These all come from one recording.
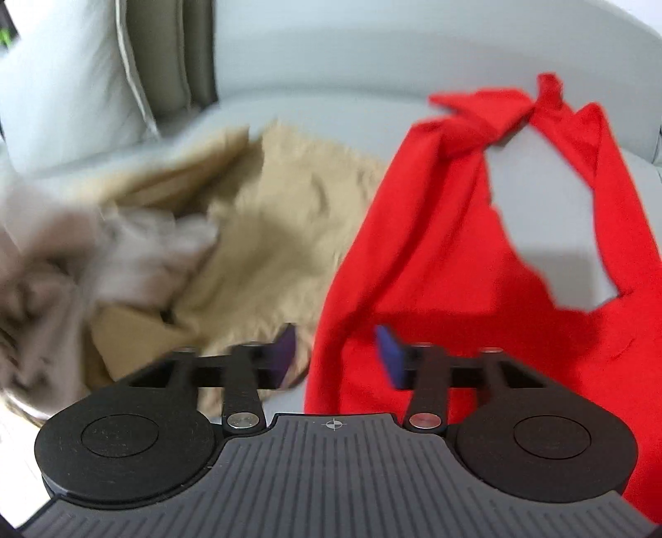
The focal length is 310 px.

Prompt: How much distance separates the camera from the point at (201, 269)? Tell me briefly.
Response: Close to 22.3cm.

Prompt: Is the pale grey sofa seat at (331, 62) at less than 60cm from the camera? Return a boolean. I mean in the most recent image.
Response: true

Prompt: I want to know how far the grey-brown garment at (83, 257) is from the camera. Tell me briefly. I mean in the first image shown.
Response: Close to 15.3cm.

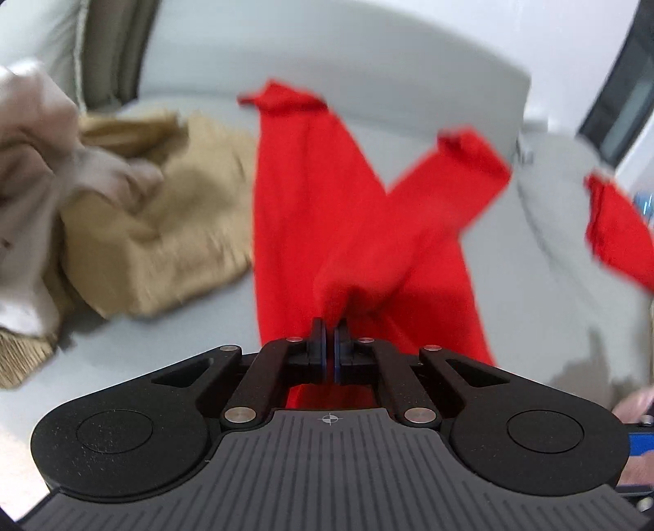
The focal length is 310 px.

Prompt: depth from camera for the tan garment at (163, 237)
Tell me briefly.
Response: The tan garment at (163, 237) sits about 19.8cm away.

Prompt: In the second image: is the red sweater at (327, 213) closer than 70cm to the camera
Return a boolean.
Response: true

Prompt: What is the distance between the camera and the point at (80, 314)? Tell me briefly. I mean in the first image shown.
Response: It's 14.3cm away.

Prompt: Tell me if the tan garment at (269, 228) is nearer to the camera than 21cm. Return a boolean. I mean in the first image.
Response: false

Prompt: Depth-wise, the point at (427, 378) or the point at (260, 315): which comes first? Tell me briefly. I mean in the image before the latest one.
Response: The point at (427, 378) is nearer.

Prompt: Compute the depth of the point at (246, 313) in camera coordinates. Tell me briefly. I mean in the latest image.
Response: Its depth is about 21.9cm.

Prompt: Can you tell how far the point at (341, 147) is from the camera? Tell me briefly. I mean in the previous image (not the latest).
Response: Close to 34.6cm.

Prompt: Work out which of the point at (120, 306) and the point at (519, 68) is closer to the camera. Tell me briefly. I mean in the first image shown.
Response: Looks like the point at (120, 306).

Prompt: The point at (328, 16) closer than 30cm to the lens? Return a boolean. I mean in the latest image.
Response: false

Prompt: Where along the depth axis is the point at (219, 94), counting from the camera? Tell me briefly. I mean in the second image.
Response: Roughly 51.7cm.

